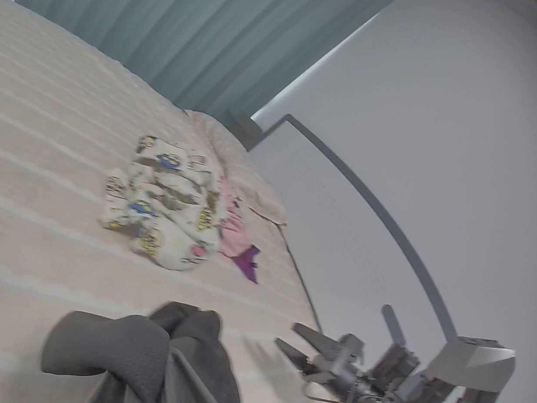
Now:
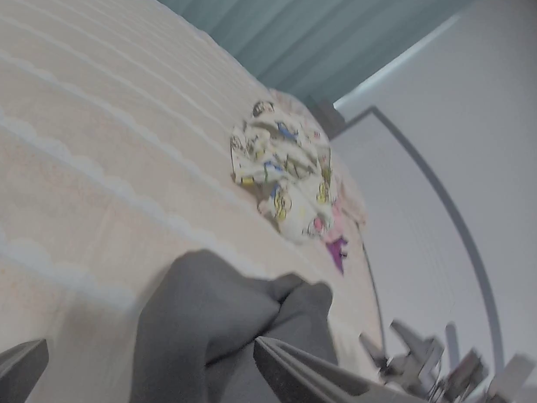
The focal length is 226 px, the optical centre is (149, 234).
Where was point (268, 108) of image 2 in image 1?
[150, 143]
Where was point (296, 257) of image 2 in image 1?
[182, 284]
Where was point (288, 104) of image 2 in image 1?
[202, 123]
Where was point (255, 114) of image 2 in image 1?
[139, 150]
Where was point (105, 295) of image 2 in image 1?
out of view
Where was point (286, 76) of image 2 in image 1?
[203, 95]
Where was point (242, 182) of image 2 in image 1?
[110, 226]
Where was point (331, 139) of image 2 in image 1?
[248, 151]
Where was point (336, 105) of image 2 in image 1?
[254, 117]
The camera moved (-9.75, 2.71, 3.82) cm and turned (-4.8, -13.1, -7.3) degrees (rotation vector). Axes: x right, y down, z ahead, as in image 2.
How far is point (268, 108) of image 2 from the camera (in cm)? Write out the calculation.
Same point in image 1: (150, 143)
Lens distortion: too large to triangulate
Estimated depth ~ 35.3 cm
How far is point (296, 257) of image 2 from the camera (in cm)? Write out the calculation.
Same point in image 1: (182, 284)
Lens distortion: too large to triangulate
Estimated depth ~ 30.2 cm
